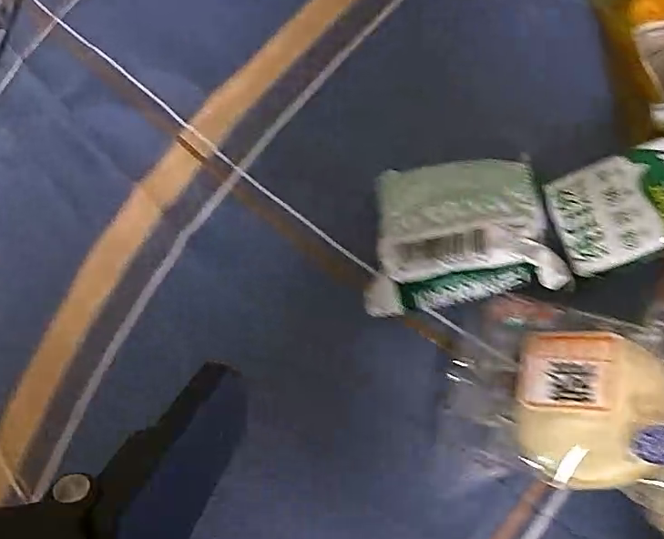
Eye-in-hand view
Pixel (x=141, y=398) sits 24.7 centimetres from the camera.
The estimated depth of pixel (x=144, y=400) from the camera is 24.7 centimetres.
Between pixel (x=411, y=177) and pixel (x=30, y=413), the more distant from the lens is pixel (x=30, y=413).
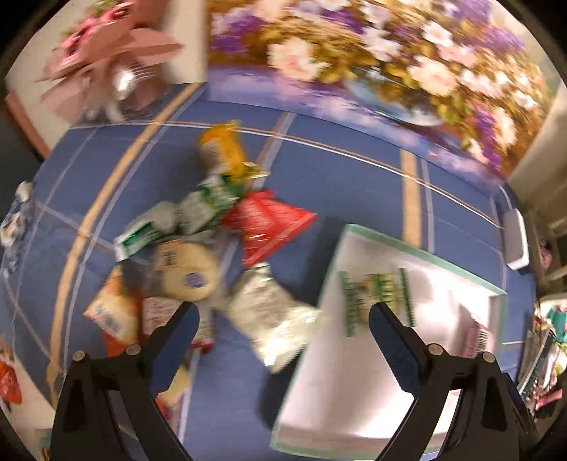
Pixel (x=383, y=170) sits 27.3 centimetres from the camera.
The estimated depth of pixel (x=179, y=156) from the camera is 25.3 centimetres.
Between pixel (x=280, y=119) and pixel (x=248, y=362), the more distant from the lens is pixel (x=280, y=119).
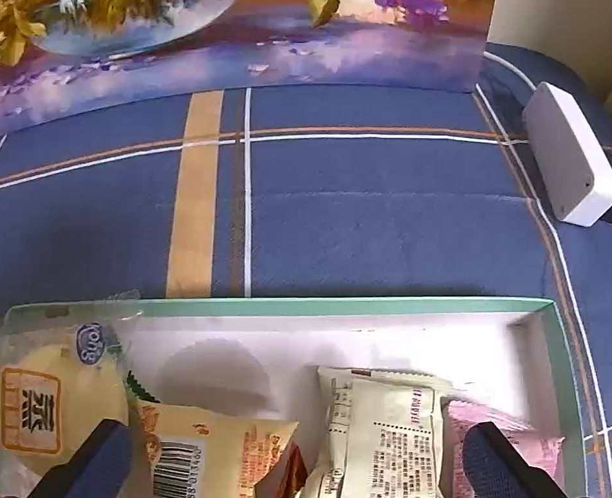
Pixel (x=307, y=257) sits 21.8 centimetres from the camera.
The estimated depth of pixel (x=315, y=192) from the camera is 24.3 centimetres.
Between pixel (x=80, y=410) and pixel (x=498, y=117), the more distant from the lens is pixel (x=498, y=117).
